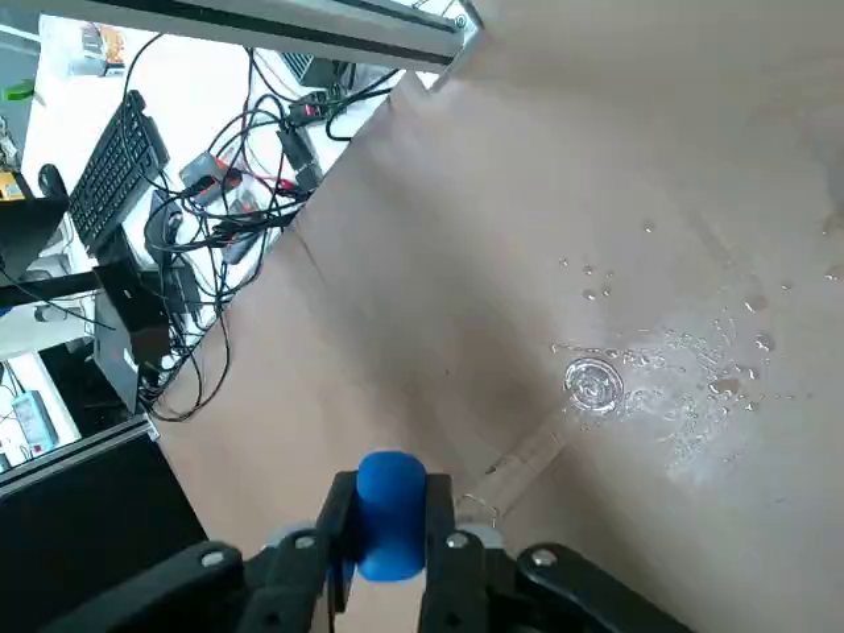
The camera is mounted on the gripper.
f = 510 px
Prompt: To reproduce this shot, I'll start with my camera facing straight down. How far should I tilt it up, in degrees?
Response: 41

